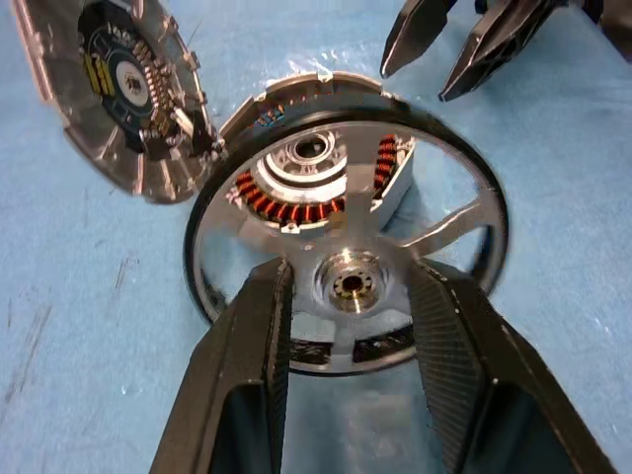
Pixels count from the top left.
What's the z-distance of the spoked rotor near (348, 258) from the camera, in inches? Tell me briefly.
Measured from the camera, the spoked rotor near (348, 258) is 4 inches away.
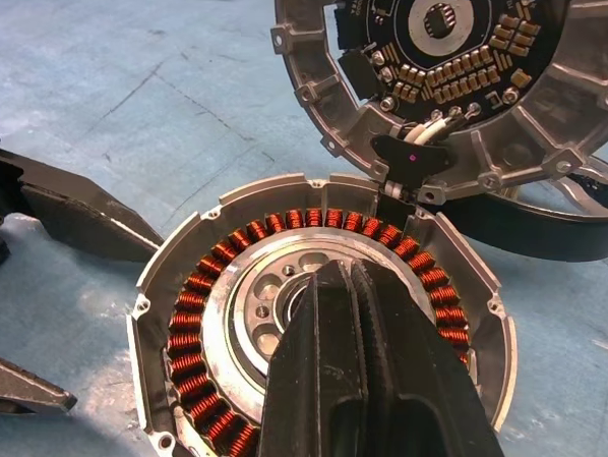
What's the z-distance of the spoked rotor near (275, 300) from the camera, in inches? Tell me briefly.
Measured from the camera, the spoked rotor near (275, 300) is 4 inches away.
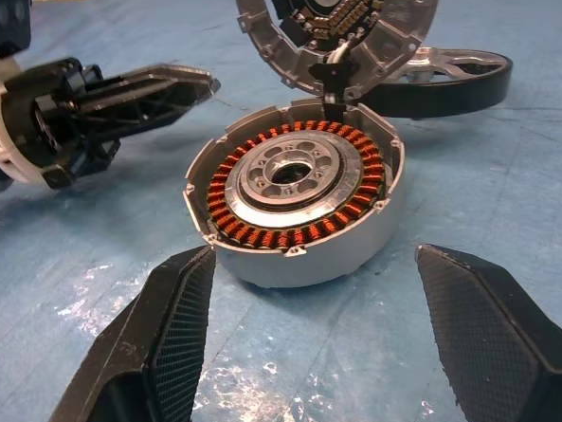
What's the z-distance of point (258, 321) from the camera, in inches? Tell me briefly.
Measured from the camera, point (258, 321) is 6 inches away.
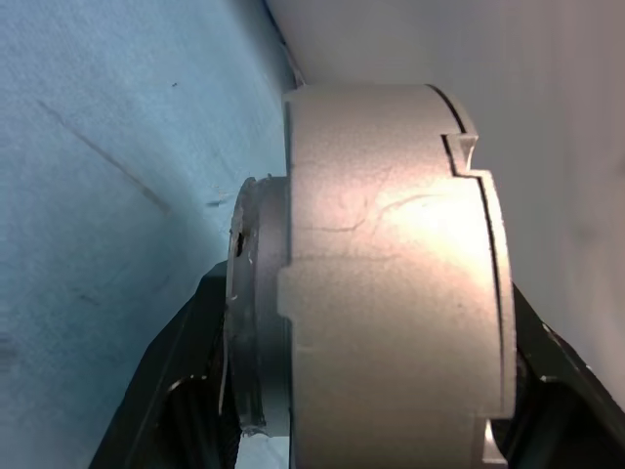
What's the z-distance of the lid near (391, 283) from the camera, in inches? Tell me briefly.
Measured from the camera, the lid near (391, 283) is 2 inches away.
